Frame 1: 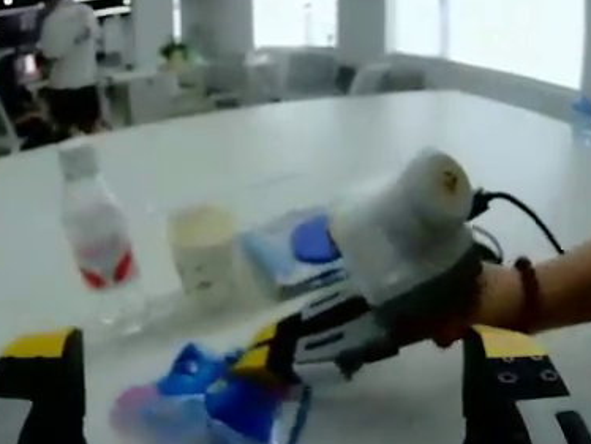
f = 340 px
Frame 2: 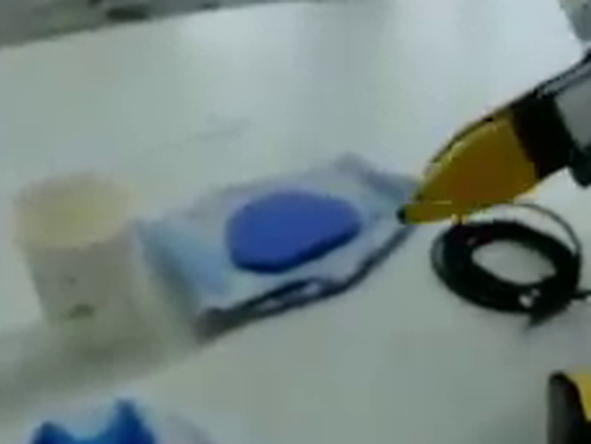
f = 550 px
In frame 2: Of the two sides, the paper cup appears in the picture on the left.
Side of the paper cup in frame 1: left.
